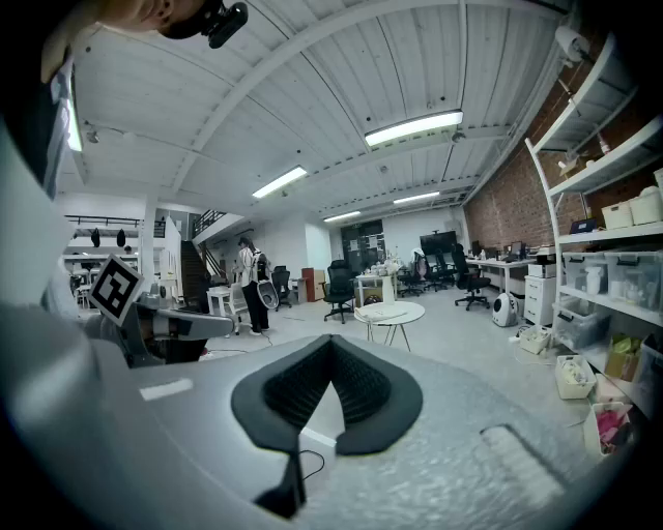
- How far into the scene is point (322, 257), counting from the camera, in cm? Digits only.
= 508.8
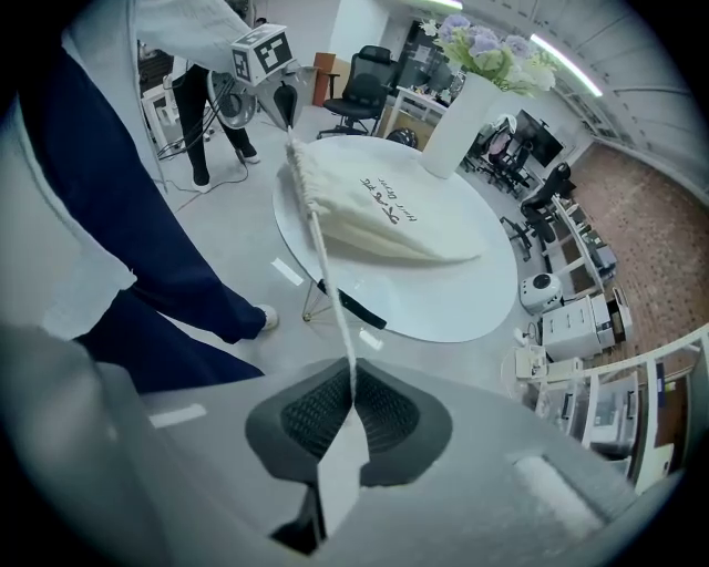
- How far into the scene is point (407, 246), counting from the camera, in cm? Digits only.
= 19.8
